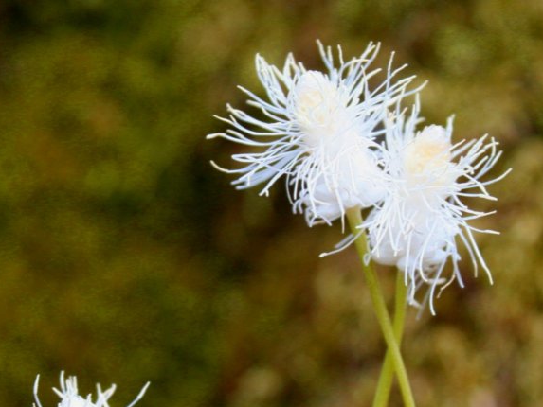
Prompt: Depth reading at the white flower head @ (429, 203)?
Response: 16.5 cm

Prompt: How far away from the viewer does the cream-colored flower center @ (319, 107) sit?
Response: 16.6 cm

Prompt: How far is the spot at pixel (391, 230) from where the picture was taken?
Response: 16.1 cm

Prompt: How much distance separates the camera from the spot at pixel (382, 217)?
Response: 16.1 cm

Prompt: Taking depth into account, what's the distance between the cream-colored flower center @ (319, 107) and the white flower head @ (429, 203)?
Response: 1.6 cm

